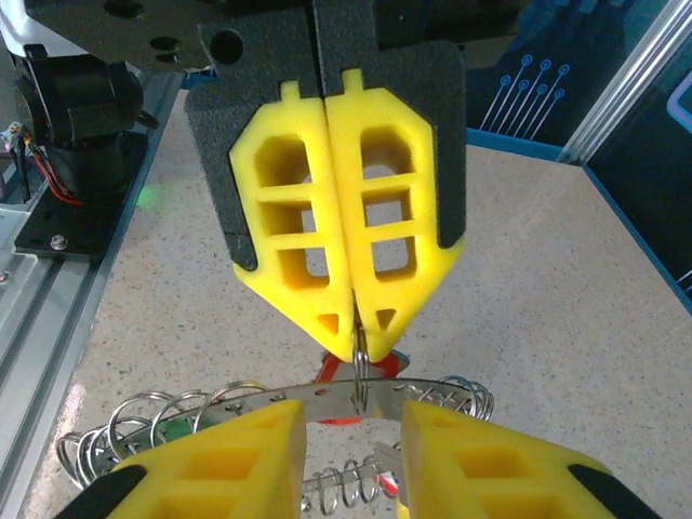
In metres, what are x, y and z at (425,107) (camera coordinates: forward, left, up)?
(0.079, -0.015, 0.029)

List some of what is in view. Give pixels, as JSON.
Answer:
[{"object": "keyring", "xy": [241, 384]}]

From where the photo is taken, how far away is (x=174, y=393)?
324 millimetres

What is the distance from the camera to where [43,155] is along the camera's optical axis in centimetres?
37.2

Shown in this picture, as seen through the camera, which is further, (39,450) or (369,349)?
(39,450)

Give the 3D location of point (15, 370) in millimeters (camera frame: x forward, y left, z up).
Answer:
(306, 243, -78)

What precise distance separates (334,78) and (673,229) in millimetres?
759

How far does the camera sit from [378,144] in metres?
0.090

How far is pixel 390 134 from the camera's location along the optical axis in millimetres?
85

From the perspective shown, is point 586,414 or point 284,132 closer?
point 284,132

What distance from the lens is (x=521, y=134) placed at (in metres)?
0.813

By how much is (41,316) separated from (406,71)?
37.4 cm

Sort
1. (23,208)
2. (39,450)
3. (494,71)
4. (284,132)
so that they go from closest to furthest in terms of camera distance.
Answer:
(284,132), (39,450), (23,208), (494,71)

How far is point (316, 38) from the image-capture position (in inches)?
3.16

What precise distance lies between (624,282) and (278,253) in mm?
620

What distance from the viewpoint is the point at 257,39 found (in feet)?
0.254

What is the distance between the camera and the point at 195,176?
19.43 inches

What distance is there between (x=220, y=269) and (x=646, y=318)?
52.1cm
